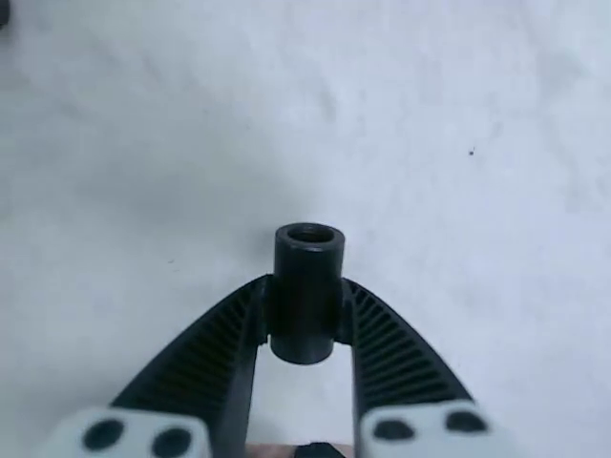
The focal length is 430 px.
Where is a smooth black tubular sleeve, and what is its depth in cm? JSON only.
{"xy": [309, 254], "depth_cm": 11.0}
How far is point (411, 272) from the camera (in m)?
0.147
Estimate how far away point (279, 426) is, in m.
0.186
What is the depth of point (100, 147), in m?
0.131
